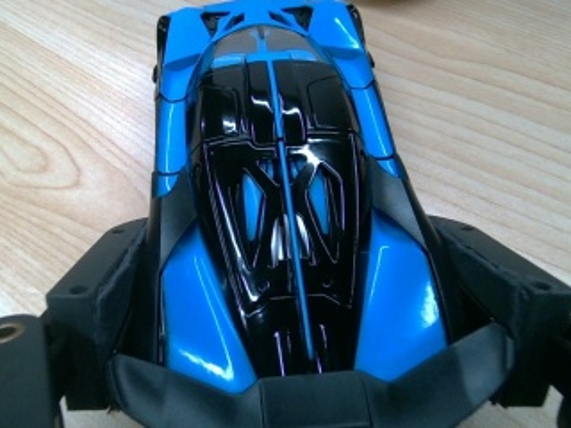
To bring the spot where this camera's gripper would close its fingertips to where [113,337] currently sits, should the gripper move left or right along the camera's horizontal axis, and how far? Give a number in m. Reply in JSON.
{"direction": "left", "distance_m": 0.028}

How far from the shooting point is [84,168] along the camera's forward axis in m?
0.121

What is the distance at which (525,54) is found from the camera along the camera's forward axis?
16.0 cm

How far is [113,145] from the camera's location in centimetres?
12.6

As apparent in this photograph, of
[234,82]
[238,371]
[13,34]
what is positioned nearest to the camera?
[238,371]

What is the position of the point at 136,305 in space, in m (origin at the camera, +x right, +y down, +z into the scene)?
(-0.028, 0.017, 0.069)

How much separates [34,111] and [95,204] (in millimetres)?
50

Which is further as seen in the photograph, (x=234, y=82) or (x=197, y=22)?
(x=197, y=22)

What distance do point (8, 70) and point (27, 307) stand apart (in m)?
0.101

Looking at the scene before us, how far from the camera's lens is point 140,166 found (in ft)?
0.401

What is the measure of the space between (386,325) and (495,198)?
7.6 cm

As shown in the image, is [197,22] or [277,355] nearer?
[277,355]

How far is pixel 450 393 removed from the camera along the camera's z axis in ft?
0.187

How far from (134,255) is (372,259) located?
0.046 meters

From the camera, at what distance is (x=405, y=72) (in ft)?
0.495

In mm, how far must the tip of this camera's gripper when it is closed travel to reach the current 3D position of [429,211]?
45

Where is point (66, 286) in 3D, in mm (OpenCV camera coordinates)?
(-35, 12, 60)

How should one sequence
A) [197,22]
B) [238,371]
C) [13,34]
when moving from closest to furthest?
[238,371], [197,22], [13,34]

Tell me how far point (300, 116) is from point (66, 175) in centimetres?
8.2

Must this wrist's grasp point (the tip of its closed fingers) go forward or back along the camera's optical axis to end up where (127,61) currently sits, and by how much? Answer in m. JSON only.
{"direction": "forward", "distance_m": 0.034}

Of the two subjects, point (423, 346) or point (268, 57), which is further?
point (268, 57)

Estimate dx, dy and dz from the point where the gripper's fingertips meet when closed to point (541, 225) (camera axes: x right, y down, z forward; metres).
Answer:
(0.076, -0.005, 0.008)

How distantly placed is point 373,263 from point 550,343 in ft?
0.097

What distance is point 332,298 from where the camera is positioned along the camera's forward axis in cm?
6.9

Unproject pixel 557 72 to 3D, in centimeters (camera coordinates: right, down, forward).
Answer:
(10.2, -5.4, 15.5)

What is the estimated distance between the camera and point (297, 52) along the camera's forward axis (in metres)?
0.093

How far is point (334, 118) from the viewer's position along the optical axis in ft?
0.278
